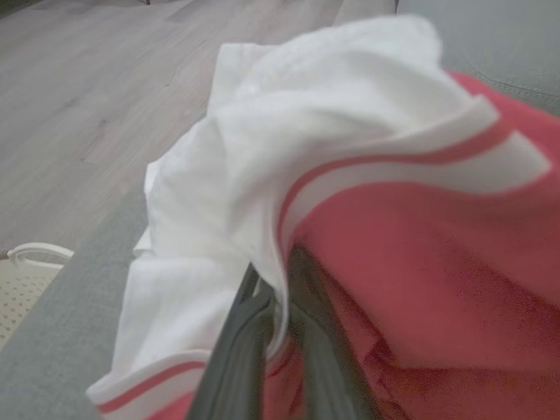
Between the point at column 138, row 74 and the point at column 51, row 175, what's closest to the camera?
The point at column 51, row 175
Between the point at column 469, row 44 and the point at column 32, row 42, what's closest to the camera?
The point at column 469, row 44
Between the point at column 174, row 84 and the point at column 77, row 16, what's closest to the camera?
The point at column 174, row 84
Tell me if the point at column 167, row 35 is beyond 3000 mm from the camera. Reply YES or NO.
NO
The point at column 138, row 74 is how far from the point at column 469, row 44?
Roughly 958 mm
